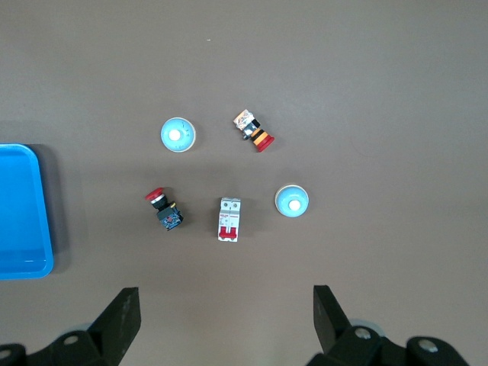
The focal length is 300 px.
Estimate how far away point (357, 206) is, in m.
0.584
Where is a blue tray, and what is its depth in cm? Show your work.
Location: (26, 249)
Edges: (26, 147), (26, 278)
Size in the image = 278 - 147 = 131 px
True size ≈ 25.7 cm
Depth = focal length · true size / size in the image = 300 · 25.7 / 131 = 58.9 cm
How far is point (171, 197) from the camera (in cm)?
57.8
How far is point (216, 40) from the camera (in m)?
0.528
